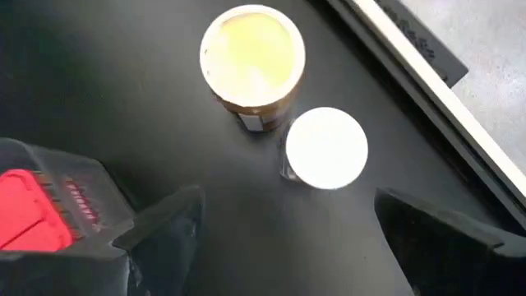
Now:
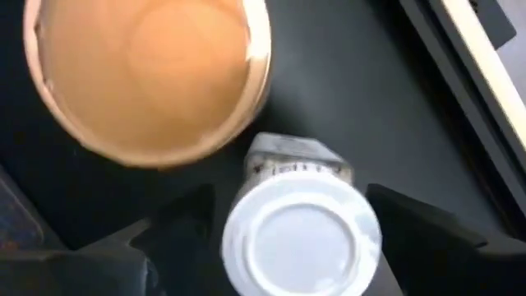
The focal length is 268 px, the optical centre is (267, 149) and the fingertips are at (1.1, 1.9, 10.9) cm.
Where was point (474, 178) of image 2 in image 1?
[445, 163]
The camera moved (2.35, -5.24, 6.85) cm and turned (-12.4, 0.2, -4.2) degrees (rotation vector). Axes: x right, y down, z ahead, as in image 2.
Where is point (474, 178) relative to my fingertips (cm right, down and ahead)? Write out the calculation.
Match in image 1: (445, 163)
Lens distortion: small
With the camera's turn undone = (445, 163) rotated by (12.4, -0.2, 4.2) degrees = (446, 118)
Disparity in y = 118 − 178 = -60 px
Pixels from centre = 118 − 149 = -31 px
Depth = (focal length × move down − pixels from centre × move ahead) / disparity = (268 × (-5.24) − (-31) × 6.85) / (-60) = (-1404.32 − (-212.35)) / (-60) = -1191.97 / (-60) = 19.9 cm
Right of the camera ≈ 15.7 cm
Down from the camera ≈ 2.2 cm
Offset = (right, down, depth) − fingertips = (15.7, 2.2, 19.9) − (1.1, 1.9, 10.9) = (14.6, 0.3, 9.0) cm
Between the fingers? no
